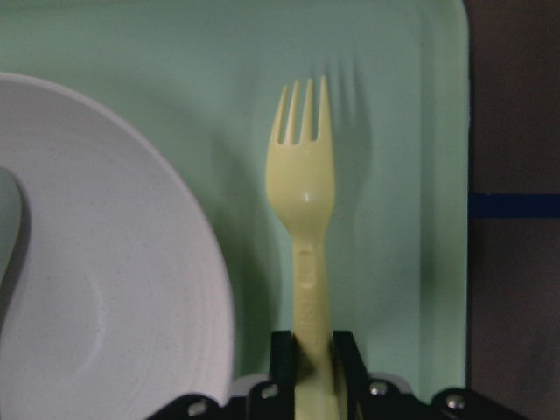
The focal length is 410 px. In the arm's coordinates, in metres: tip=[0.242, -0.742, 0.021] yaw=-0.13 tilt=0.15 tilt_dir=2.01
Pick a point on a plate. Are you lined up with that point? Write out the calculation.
Plate: pixel (117, 323)
Going straight down, the gripper lands at: (312, 357)
Error right in the picture ≈ -0.082 m
Error up in the picture ≈ 0.012 m
Picture right, in the arm's axes = (cos(yaw), sin(yaw)) = (cos(-0.13), sin(-0.13)) = (0.992, -0.130)
Picture up, in the arm's axes = (-sin(yaw), cos(yaw)) = (0.130, 0.992)
Move = error right × picture right + error up × picture up = -0.082 × (0.992, -0.130) + 0.012 × (0.130, 0.992) = (-0.080, 0.023) m
Target = tip + move = (0.242, -0.742) + (-0.080, 0.023) = (0.162, -0.719) m
Length of the move = √((-0.080)² + 0.023²) = 0.083 m
Lined up (within 0.02 m)? 0.083 ≥ 0.02, so no
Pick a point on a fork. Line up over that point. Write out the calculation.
Fork: pixel (300, 165)
Going straight down, the gripper lands at: (312, 357)
Error right in the picture ≈ -0.002 m
Error up in the picture ≈ 0.075 m
Picture right, in the arm's axes = (cos(yaw), sin(yaw)) = (cos(-0.13), sin(-0.13)) = (0.992, -0.130)
Picture up, in the arm's axes = (-sin(yaw), cos(yaw)) = (0.130, 0.992)
Move = error right × picture right + error up × picture up = -0.002 × (0.992, -0.130) + 0.075 × (0.130, 0.992) = (0.008, 0.075) m
Target = tip + move = (0.242, -0.742) + (0.008, 0.075) = (0.250, -0.667) m
Length of the move = √(0.008² + 0.075²) = 0.075 m
Lined up before the move (within 0.02 m)? 0.075 ≥ 0.02, so no
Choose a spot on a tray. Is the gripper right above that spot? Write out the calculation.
Tray: pixel (195, 72)
Going straight down, the gripper lands at: (312, 357)
Error right in the picture ≈ -0.046 m
Error up in the picture ≈ 0.117 m
Picture right, in the arm's axes = (cos(yaw), sin(yaw)) = (cos(-0.13), sin(-0.13)) = (0.992, -0.130)
Picture up, in the arm's axes = (-sin(yaw), cos(yaw)) = (0.130, 0.992)
Move = error right × picture right + error up × picture up = -0.046 × (0.992, -0.130) + 0.117 × (0.130, 0.992) = (-0.030, 0.122) m
Target = tip + move = (0.242, -0.742) + (-0.030, 0.122) = (0.212, -0.620) m
Length of the move = √((-0.030)² + 0.122²) = 0.126 m
Lined up (within 0.02 m)? 0.126 ≥ 0.02, so no
